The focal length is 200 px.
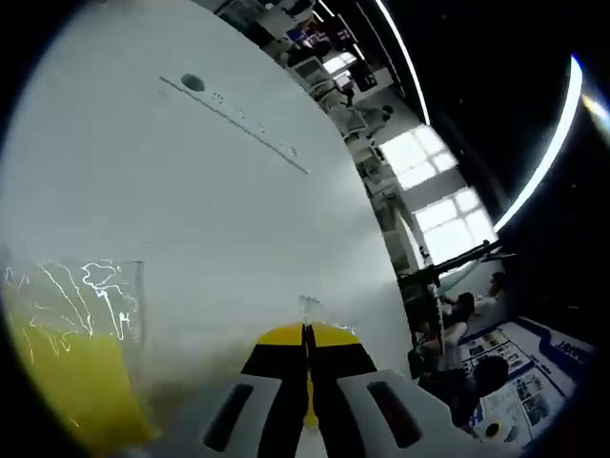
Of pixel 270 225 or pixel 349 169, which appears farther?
pixel 349 169

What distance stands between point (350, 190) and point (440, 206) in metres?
4.634

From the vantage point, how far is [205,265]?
0.137 m

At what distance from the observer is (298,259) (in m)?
0.238

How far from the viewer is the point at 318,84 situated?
2109 millimetres

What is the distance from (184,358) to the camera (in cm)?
9.1

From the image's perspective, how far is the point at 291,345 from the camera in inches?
3.19

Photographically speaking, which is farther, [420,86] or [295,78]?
[420,86]

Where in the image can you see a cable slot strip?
[234, 119]

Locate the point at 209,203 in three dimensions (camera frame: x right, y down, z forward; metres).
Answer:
(-0.087, -0.023, 0.162)

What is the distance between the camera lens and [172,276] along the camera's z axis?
0.112m

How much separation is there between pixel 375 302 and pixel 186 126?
0.433m

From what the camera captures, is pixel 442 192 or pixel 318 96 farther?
pixel 442 192

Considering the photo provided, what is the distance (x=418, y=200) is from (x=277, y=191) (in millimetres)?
4964

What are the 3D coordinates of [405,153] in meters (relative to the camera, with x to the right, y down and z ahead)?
(2.626, -2.068, 4.742)

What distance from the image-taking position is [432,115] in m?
4.024

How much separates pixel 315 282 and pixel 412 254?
74.43 inches

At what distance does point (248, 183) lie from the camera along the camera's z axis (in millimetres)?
217
